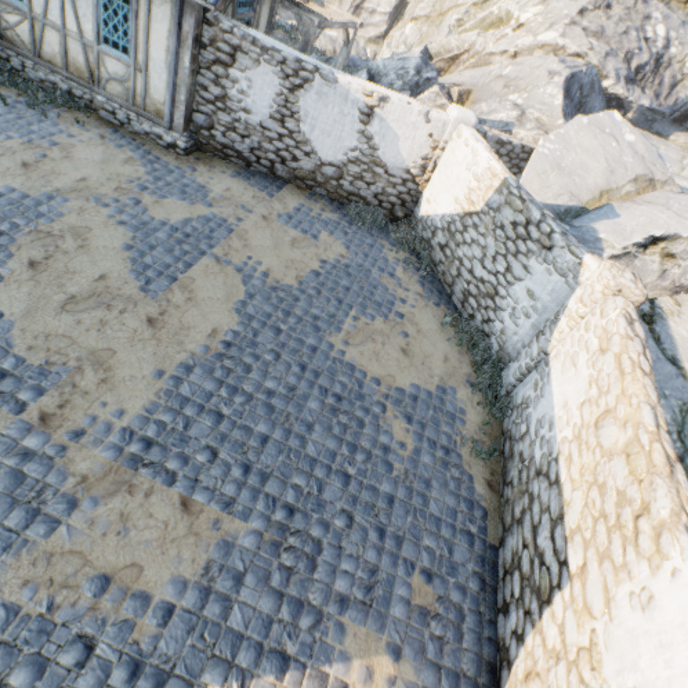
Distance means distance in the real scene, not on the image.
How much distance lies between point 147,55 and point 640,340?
1100cm

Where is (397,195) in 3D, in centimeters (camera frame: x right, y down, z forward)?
(145, -399, 1144)

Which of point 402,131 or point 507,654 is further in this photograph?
point 402,131

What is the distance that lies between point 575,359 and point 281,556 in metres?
5.03

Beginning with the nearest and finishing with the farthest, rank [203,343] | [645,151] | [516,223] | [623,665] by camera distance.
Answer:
1. [623,665]
2. [203,343]
3. [516,223]
4. [645,151]

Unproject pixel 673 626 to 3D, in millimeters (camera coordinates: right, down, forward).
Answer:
(2663, 2262, 3562)

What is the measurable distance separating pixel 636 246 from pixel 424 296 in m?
4.33

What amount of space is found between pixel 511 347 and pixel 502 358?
13.1 inches

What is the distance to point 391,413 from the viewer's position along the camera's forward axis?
7.54 m

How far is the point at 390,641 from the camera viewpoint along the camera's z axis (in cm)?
537

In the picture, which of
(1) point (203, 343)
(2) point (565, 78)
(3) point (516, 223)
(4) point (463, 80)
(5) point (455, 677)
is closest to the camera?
(5) point (455, 677)

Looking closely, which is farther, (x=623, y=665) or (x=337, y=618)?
(x=337, y=618)

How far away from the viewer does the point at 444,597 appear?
5875 mm

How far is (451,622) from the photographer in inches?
225

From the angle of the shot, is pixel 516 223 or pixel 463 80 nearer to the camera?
pixel 516 223

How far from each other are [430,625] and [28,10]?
13876mm

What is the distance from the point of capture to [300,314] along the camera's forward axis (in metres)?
8.39

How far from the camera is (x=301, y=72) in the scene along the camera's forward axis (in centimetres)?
949

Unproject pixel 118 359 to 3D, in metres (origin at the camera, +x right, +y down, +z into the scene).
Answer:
(-3.17, 0.19, 6.58)

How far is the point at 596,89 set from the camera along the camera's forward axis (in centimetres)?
1515

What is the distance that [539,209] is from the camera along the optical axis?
814 centimetres

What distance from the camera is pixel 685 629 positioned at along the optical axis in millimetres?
3453

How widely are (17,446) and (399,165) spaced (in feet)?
30.8
